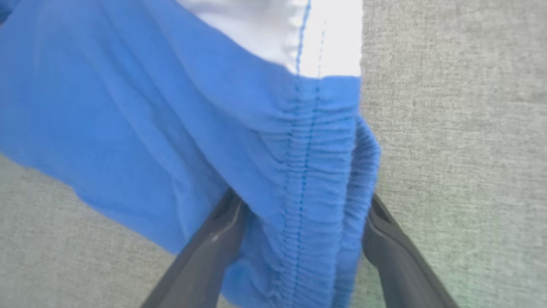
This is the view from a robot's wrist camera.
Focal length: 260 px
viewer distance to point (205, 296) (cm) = 6.7
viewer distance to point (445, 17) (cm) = 10.4
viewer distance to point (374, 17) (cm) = 11.3
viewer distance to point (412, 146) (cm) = 9.4
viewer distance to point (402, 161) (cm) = 9.4
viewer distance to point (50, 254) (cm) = 13.4
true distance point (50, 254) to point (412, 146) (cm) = 18.2
